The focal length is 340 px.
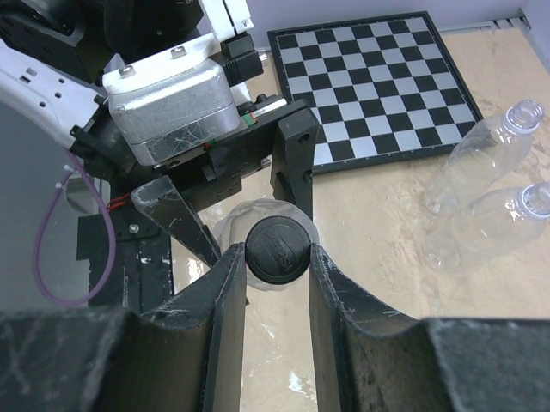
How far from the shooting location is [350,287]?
96 millimetres

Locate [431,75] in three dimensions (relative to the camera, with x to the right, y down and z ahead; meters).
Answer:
(0.261, -0.237, 0.584)

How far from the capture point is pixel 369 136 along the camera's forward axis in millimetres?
531

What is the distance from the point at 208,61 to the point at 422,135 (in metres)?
0.486

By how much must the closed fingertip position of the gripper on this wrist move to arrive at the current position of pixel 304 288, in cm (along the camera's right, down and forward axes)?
(3.2, 8.7, 30.8)

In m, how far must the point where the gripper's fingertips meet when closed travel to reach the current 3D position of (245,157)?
0.079

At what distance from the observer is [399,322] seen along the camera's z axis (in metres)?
0.069

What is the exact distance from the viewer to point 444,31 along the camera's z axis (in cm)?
67.6

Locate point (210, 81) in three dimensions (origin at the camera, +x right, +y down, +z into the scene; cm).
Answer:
(-2.4, -4.5, 11.5)

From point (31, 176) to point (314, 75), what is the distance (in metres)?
0.482

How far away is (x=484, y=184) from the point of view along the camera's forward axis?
406mm

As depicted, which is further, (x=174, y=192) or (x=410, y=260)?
(x=410, y=260)

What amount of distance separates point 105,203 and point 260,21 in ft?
1.394

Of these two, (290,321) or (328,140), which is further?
(328,140)

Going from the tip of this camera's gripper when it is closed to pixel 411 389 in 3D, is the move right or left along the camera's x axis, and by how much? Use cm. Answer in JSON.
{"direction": "right", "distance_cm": 1.7}

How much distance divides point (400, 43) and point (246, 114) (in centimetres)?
55.8

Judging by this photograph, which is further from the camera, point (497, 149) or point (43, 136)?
point (43, 136)

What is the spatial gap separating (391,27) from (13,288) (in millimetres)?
744

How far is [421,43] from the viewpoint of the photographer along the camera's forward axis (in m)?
0.615

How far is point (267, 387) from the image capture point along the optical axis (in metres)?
0.409

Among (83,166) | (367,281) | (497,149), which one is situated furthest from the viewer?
(367,281)

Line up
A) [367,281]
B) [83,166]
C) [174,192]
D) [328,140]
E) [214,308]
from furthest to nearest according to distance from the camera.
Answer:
1. [328,140]
2. [367,281]
3. [83,166]
4. [174,192]
5. [214,308]

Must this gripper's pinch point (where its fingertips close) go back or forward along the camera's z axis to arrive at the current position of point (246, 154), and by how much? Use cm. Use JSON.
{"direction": "forward", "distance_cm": 5.3}

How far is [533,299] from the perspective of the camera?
0.455m

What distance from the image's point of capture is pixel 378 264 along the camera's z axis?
47.1 cm

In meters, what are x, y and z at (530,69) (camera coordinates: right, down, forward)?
(0.464, -0.263, 0.622)

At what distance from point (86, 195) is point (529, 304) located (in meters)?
0.647
